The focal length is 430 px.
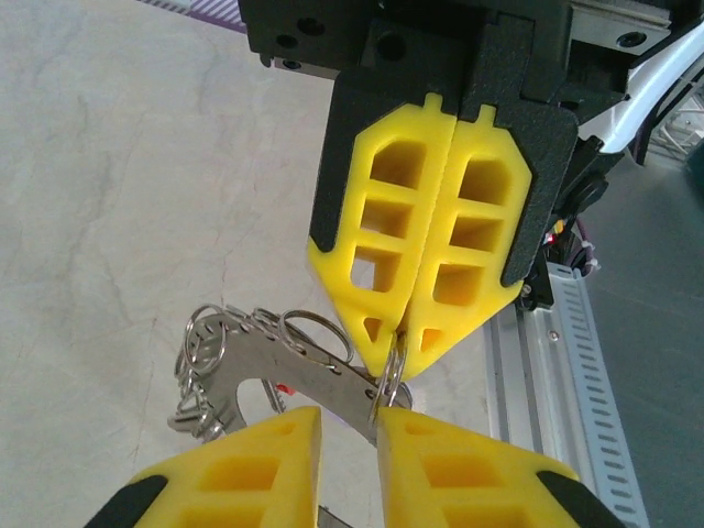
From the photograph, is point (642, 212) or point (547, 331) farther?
point (642, 212)

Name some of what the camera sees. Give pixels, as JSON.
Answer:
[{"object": "curved metal plate", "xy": [303, 369]}]

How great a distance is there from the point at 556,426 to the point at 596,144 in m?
0.242

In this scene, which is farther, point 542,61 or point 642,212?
point 642,212

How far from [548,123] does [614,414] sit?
1.297 feet

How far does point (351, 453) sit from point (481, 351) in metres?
0.156

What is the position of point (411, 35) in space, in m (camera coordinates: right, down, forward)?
(0.013, -0.046, 0.086)

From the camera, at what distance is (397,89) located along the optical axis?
8.5 centimetres

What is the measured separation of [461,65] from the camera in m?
0.088

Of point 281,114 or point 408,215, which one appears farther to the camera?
point 281,114

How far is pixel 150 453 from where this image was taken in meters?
0.281

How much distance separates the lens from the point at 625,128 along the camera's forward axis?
35.3 cm

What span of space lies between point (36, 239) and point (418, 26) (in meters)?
0.379

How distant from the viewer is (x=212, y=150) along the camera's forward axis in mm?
465

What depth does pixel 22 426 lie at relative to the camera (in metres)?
0.273

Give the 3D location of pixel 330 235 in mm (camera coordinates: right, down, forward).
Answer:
(-3, -6, 92)

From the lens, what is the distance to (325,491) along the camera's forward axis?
293mm

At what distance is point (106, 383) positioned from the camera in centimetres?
30.0
